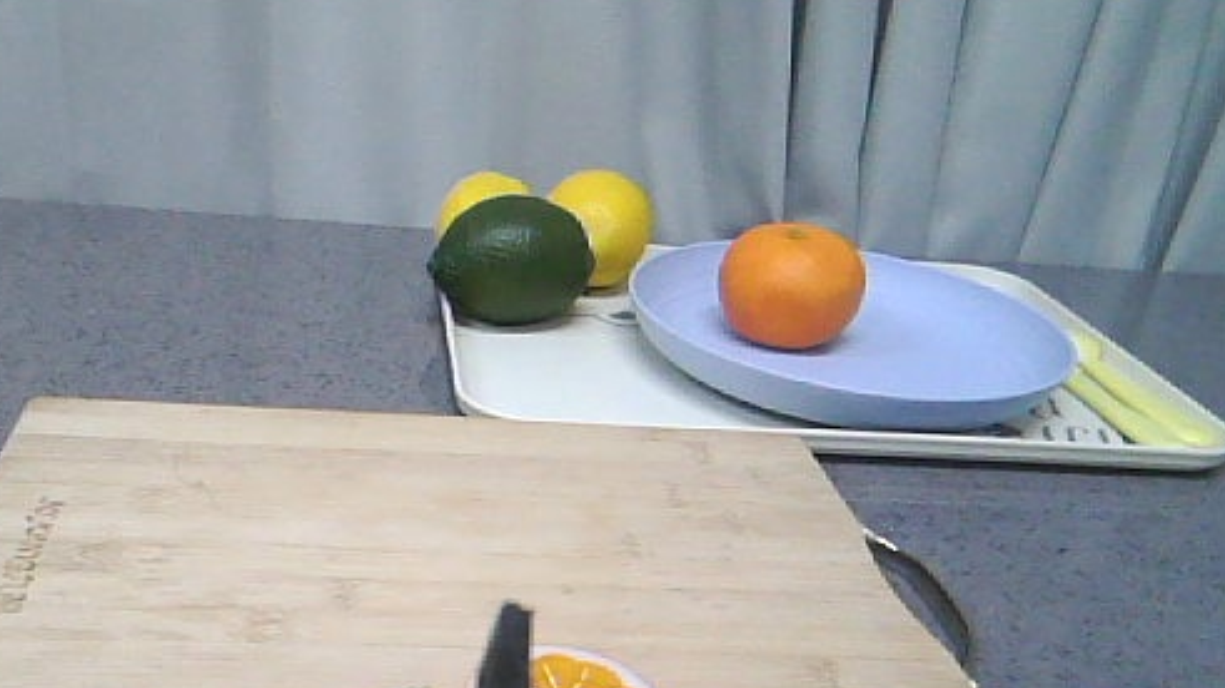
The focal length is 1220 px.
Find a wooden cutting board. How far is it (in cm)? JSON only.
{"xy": [168, 629], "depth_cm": 37.7}
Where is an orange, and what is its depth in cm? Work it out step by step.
Pixel: (789, 275)
Edge pixels: (719, 285), (864, 285)
Span in pixels = 864 − 719 = 145 px
True span ≈ 7.3 cm
Depth = focal length × true span ÷ span in pixels = 1220 × 7.3 ÷ 145 = 61.4 cm
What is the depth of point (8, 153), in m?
0.767
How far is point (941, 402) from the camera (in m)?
0.557
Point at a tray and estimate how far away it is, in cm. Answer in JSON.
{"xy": [585, 367], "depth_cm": 62.3}
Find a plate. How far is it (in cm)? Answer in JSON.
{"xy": [939, 355], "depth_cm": 67.7}
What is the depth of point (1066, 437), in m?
0.596
